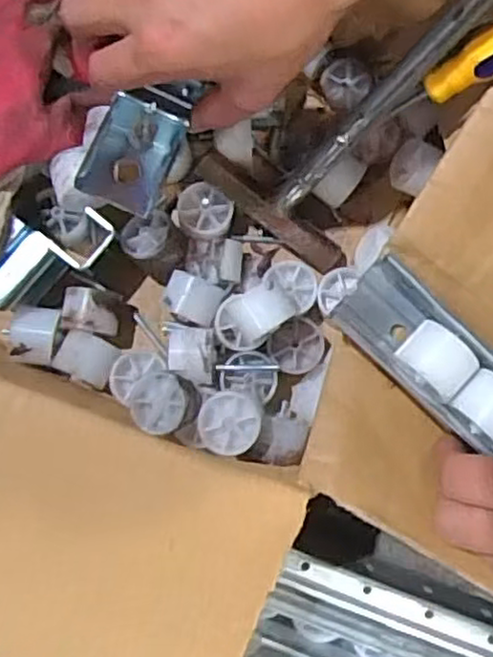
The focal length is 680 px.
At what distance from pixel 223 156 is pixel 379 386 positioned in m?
0.174

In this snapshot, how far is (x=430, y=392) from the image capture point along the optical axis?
1.104ft

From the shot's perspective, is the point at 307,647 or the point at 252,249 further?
the point at 252,249

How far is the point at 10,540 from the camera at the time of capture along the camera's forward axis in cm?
33.1

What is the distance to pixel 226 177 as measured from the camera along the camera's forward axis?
41.4cm

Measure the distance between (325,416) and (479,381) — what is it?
7.7 centimetres

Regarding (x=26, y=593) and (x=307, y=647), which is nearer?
(x=26, y=593)

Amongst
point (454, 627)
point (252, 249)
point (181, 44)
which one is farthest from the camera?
point (252, 249)

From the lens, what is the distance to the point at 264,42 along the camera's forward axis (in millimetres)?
293

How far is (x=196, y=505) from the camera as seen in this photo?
317mm

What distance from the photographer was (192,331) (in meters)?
0.419

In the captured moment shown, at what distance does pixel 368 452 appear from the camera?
0.339 metres

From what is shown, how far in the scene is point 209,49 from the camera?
29.5 centimetres

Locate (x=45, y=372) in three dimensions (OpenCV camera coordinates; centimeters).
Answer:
(-12.3, 2.6, 43.2)

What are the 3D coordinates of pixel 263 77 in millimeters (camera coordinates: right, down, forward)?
(8, -119, 312)

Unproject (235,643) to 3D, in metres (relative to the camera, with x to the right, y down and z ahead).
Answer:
(-0.005, 0.144, 0.339)

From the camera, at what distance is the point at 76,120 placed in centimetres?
41.5

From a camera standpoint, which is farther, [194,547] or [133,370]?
[133,370]

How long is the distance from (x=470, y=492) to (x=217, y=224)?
217 millimetres

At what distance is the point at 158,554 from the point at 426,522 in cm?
12.8

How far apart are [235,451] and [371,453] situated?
3.28 inches

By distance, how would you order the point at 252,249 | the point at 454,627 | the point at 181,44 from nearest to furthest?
the point at 181,44, the point at 454,627, the point at 252,249

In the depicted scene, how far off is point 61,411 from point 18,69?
0.210m
